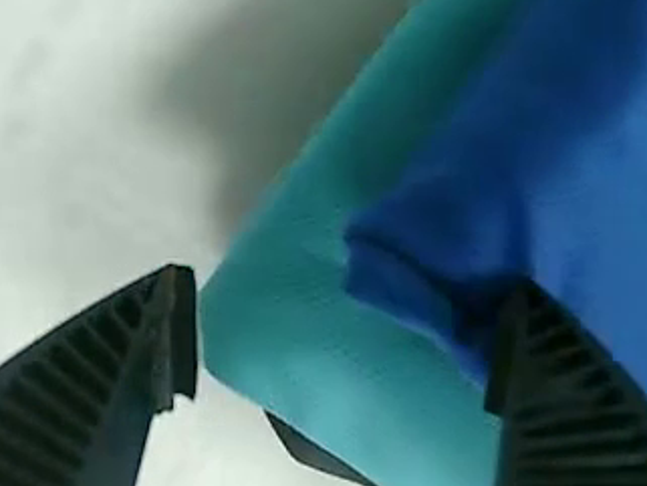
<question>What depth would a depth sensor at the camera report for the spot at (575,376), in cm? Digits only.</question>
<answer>10.8</answer>
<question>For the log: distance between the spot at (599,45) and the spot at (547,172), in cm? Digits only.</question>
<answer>2.2</answer>
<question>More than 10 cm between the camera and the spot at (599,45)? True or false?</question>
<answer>true</answer>
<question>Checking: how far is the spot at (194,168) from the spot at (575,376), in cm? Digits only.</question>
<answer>11.9</answer>
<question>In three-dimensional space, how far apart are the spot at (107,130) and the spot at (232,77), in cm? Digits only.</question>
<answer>3.0</answer>
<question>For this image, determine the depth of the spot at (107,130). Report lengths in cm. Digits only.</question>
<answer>19.9</answer>
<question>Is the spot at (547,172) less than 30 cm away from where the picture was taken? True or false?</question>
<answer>true</answer>
